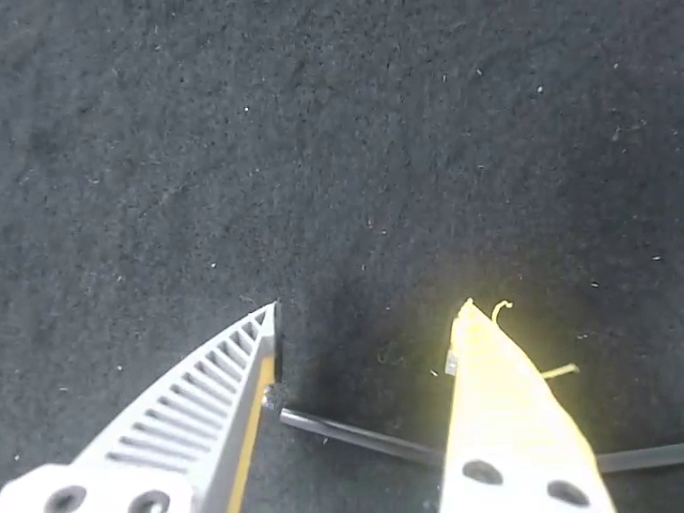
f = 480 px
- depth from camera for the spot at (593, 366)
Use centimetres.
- 13.4 centimetres.
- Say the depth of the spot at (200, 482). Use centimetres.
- 7.3 centimetres.
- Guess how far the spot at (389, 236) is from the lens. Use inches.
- 5.7 inches.
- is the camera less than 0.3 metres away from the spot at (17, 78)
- Yes.
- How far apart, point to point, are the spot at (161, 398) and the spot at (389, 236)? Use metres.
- 0.080 metres.
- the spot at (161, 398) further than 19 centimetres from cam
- No.
